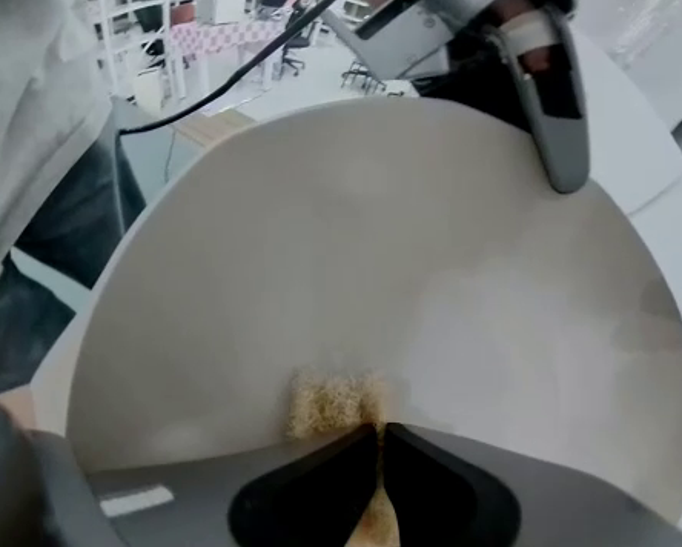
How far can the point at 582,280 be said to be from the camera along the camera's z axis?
0.115 meters

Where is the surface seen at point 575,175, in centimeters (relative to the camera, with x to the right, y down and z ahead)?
(13.0, -6.4, 9.1)

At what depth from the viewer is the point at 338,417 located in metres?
0.113

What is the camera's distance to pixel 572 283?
0.394 ft

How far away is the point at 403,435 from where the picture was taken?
81mm

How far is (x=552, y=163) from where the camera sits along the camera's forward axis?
94 millimetres

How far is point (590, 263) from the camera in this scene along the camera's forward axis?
111 mm

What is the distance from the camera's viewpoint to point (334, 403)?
115 mm

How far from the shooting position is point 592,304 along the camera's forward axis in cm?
11.0

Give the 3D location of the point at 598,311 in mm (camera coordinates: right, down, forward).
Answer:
(188, 20, 106)

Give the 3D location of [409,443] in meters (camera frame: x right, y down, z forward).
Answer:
(0.025, 0.066, 0.072)

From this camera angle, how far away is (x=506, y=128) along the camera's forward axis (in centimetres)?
11.4
